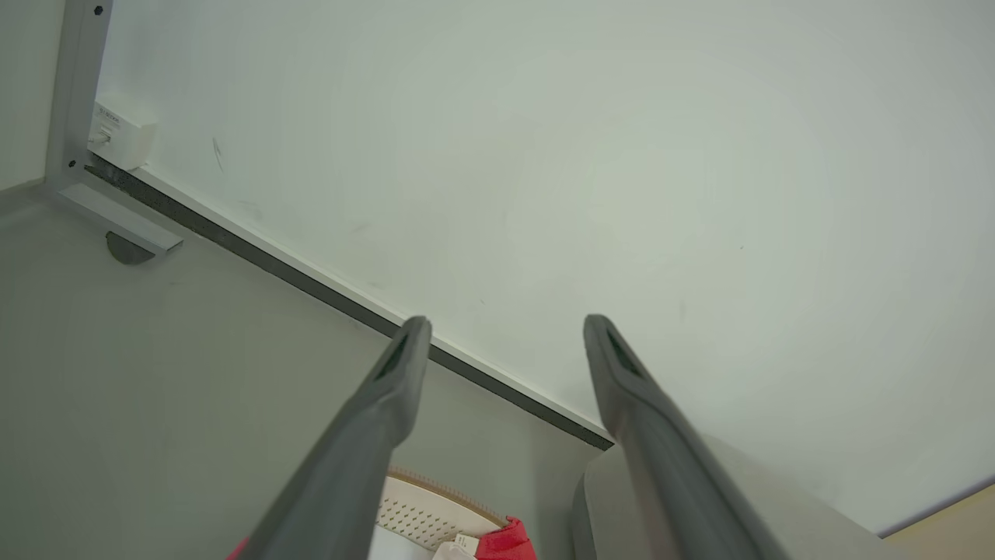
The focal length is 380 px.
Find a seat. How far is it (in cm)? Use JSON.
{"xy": [599, 498], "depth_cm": 66.6}
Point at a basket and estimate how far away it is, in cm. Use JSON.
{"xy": [420, 509], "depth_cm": 48.7}
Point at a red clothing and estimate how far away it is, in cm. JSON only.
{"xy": [505, 540], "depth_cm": 48.8}
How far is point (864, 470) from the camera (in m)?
1.077
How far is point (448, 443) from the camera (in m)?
0.727
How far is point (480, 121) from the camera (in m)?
0.604
